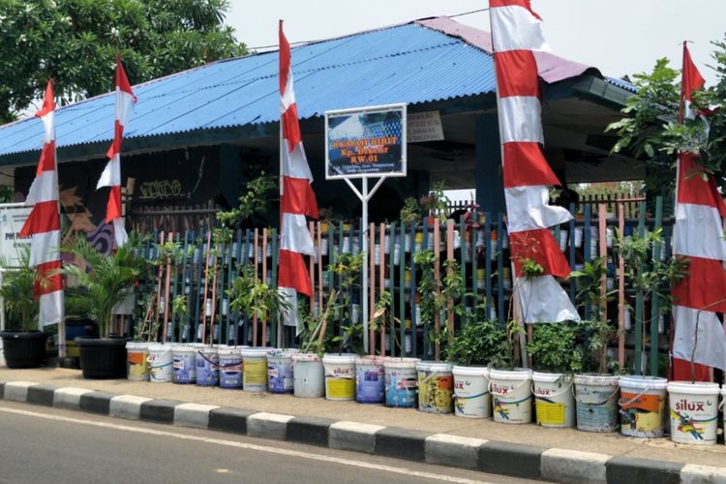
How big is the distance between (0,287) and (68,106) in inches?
232

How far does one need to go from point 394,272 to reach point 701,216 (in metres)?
3.16

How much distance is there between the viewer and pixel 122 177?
1368 cm

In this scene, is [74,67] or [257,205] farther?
[74,67]

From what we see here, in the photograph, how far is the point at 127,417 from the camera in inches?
344

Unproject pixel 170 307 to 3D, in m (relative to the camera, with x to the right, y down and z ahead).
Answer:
(-2.37, 0.81, 10.87)

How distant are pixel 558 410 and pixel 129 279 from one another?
5.73 m

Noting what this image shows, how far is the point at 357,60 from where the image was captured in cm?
1252

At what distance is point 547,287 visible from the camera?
7.56 meters

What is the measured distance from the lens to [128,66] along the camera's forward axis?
74.8ft

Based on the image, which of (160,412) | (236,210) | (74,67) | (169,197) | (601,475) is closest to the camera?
(601,475)

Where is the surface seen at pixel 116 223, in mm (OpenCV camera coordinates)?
(-3031, -232, 10852)

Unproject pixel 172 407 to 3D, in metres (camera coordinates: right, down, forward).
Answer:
(-1.82, 1.58, 8.42)

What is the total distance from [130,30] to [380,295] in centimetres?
1682

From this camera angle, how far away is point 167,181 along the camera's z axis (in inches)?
518

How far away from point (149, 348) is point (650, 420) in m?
5.65

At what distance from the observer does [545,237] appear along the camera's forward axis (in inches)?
299

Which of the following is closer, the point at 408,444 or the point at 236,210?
the point at 408,444

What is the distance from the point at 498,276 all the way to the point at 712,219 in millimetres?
2055

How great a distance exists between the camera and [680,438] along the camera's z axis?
6645 mm

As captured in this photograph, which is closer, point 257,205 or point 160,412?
point 160,412

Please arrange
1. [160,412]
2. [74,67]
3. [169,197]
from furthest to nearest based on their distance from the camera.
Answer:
1. [74,67]
2. [169,197]
3. [160,412]

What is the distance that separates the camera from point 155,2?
82.1ft
